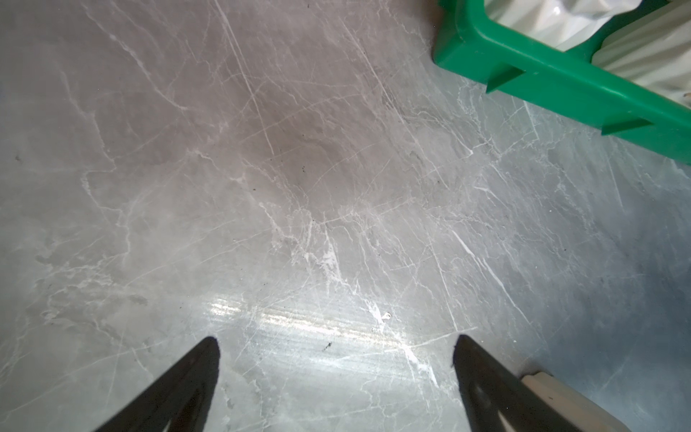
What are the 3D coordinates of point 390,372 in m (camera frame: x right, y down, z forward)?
(0.046, 0.132, 0.215)

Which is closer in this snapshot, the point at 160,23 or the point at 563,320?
the point at 160,23

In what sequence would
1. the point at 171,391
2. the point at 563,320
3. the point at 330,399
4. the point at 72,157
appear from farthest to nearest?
the point at 563,320, the point at 330,399, the point at 72,157, the point at 171,391

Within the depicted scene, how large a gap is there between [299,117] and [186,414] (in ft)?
0.555

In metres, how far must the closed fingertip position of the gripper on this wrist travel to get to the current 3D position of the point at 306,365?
0.129

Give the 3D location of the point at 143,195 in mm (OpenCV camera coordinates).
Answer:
(-139, -11, 172)

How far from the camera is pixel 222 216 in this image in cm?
18.2

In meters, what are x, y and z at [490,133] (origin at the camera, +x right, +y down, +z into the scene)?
(0.134, -0.065, 0.214)

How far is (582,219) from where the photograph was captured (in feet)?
0.779

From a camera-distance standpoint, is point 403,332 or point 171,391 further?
point 403,332

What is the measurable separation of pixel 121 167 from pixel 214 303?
0.364 ft

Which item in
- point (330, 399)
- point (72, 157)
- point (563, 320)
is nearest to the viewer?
point (72, 157)

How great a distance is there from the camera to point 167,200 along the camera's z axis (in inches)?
6.87

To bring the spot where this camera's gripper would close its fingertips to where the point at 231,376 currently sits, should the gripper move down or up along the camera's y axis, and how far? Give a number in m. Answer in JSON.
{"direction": "down", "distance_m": 0.071}

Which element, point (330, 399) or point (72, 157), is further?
point (330, 399)

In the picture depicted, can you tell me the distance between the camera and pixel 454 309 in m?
0.221

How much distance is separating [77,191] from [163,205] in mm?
54

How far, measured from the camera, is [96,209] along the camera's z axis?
167 mm

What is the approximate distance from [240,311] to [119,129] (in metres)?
0.148

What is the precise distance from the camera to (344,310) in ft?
0.667

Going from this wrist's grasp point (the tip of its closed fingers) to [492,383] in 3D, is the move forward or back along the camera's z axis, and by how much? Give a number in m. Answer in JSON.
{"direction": "back", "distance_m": 0.020}

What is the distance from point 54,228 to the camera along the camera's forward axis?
164 millimetres

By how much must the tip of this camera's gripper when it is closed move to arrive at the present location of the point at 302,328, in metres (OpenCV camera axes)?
(-0.030, 0.038, 0.103)

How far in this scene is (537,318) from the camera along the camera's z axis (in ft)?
0.778

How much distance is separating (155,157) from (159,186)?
0.019 meters

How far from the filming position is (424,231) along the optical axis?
210mm

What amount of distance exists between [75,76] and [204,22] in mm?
91
